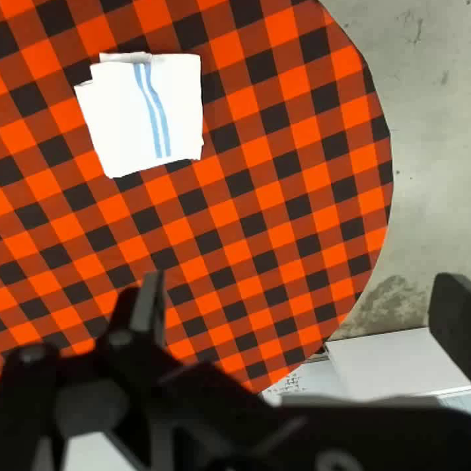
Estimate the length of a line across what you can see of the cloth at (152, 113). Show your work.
True span ≈ 16.6 cm
Edge pixels: (84, 116), (202, 112)
Apparent span = √((202 - 84)² + (116 - 112)²) = 118 px
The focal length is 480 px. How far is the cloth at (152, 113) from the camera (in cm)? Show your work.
Distance = focal length · true span / apparent span = 480 · 16.6 / 118 = 67.5 cm
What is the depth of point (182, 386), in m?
0.092
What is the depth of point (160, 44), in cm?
66.0
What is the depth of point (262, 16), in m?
0.661
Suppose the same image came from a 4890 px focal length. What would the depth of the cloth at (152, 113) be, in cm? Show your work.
Distance = focal length · true span / apparent span = 4890 · 16.6 / 118 = 687.9 cm
